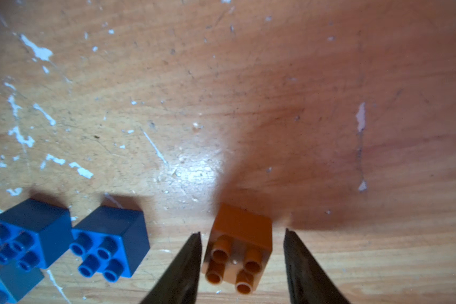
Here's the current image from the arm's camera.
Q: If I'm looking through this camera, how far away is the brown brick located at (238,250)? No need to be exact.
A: Roughly 9 centimetres from the viewpoint.
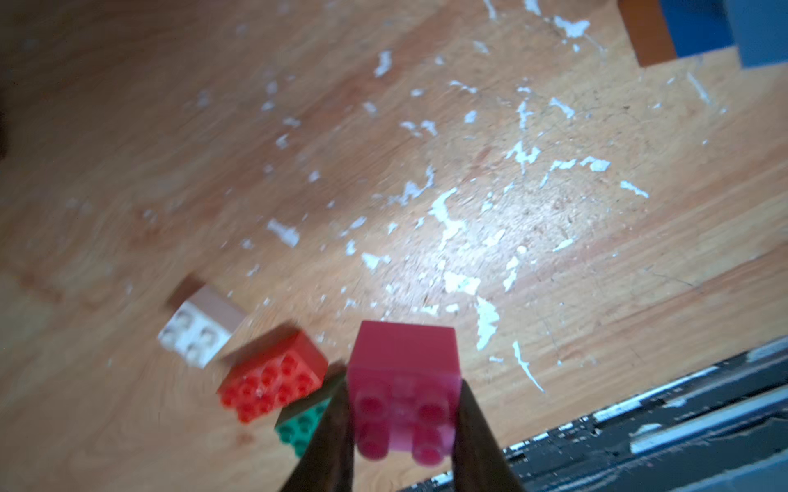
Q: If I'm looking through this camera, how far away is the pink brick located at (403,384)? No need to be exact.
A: Roughly 8 centimetres from the viewpoint.
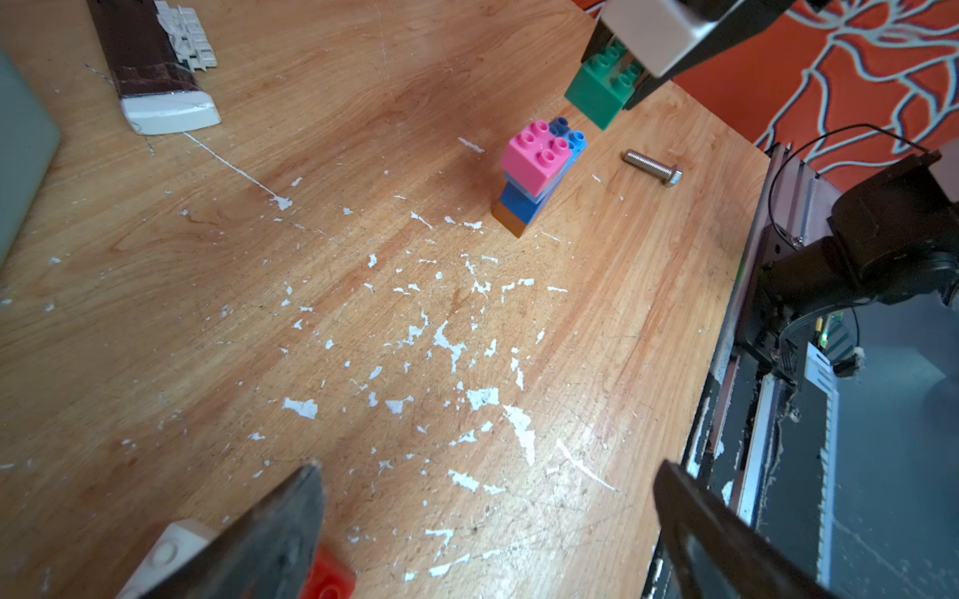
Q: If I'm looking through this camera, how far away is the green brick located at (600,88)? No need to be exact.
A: Roughly 16 centimetres from the viewpoint.
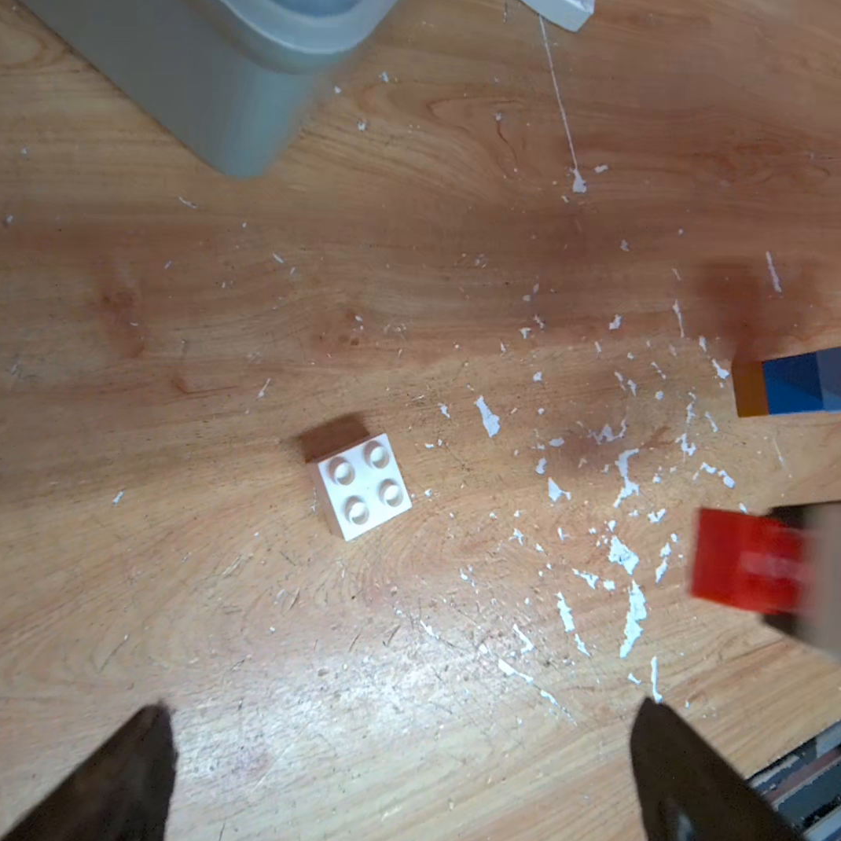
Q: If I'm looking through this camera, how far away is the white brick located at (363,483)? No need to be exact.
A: Roughly 21 centimetres from the viewpoint.
